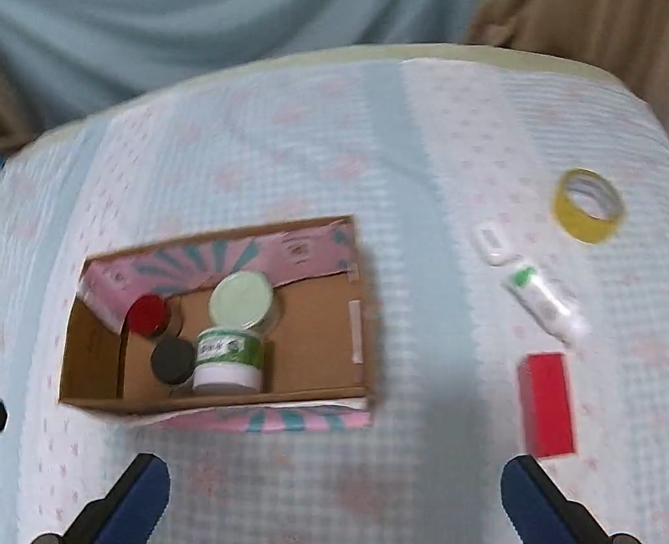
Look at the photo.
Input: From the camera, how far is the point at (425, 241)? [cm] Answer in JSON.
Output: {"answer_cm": 44.4}
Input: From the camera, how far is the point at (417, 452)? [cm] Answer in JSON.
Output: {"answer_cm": 33.6}
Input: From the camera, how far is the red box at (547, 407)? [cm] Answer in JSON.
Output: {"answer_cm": 31.0}
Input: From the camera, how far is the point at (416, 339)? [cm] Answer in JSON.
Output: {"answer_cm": 39.0}
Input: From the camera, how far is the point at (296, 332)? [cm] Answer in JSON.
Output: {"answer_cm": 40.4}
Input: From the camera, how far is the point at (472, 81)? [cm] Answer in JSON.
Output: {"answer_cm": 57.7}
